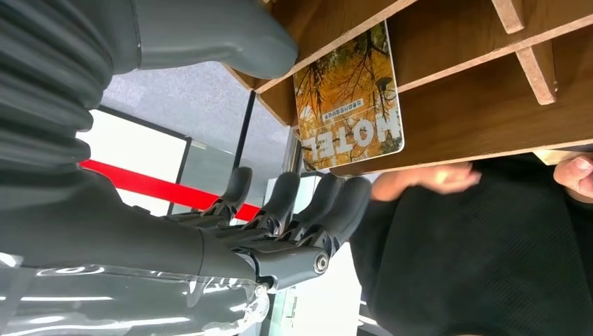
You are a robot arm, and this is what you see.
Nearer to camera: the spot at 433,156, or the spot at 573,271?
Answer:
The spot at 433,156
Which sits closer to the camera, the spot at 545,202 or the spot at 503,143, in this frame?
Answer:
The spot at 503,143
which is deeper the spot at 547,266 or the spot at 415,158
Answer:
The spot at 547,266
What's the z-distance of the spot at 566,274 from the camera? A rough figure will do. Write numbers in words.
Answer:
Thirty-seven centimetres
Please determine how far apart the spot at 547,266 and the spot at 415,158 are. A rough figure will do. Write numbers in words.
Answer:
Forty-one centimetres
